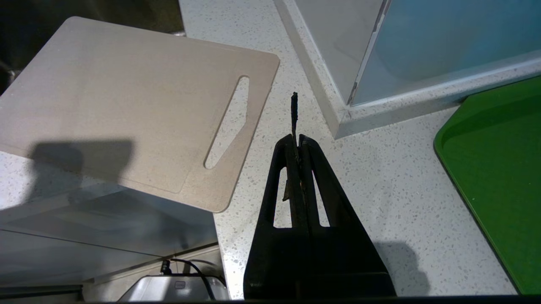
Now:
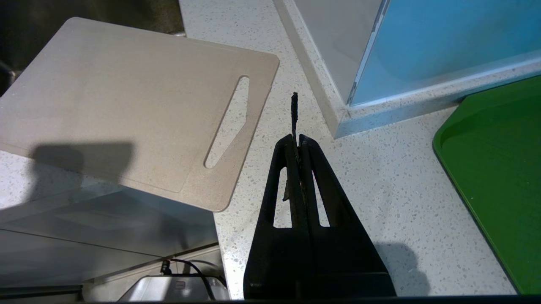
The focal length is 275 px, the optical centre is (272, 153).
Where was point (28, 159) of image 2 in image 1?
[27, 160]
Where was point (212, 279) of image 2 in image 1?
[212, 279]
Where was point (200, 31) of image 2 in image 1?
[200, 30]
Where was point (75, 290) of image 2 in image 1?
[74, 289]
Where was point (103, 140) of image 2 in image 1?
[102, 140]
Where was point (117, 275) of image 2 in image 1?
[117, 275]
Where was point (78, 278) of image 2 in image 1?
[78, 278]
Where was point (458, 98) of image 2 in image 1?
[459, 98]
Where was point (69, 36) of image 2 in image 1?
[68, 35]
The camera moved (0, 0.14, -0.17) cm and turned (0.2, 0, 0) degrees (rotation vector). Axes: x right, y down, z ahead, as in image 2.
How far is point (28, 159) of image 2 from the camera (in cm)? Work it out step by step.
In image 1: (27, 160)
Lens distortion: small
Without the rotation = (27, 160) rotated by (-0.2, 0, 0) degrees = (27, 161)
Disparity in y = 161 - 159 = 2 px, too small to triangulate
Depth ~ 35.2 cm
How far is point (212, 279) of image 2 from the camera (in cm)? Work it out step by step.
In image 1: (212, 279)
Lens distortion: small
Without the rotation = (212, 279) rotated by (-0.2, 0, 0) degrees = (212, 280)
Disparity in y = 280 - 279 = 1 px, too small to triangulate
Depth ~ 86.2 cm
